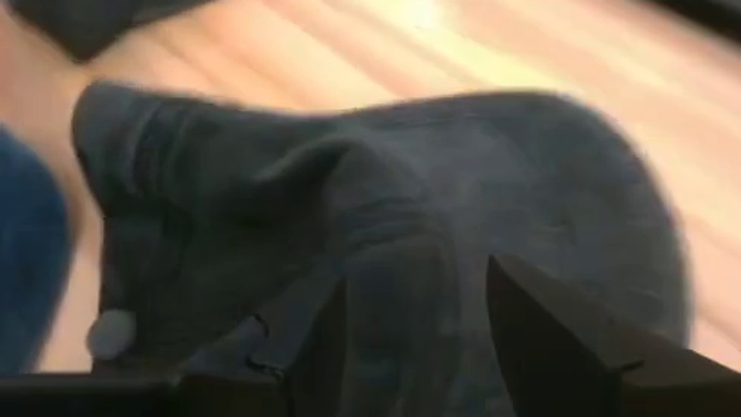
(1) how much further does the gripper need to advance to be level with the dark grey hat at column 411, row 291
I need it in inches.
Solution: Roughly 1.7 in ahead of the tips.
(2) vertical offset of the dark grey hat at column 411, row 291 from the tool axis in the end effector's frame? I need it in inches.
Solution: You'd move 1.3 in down.
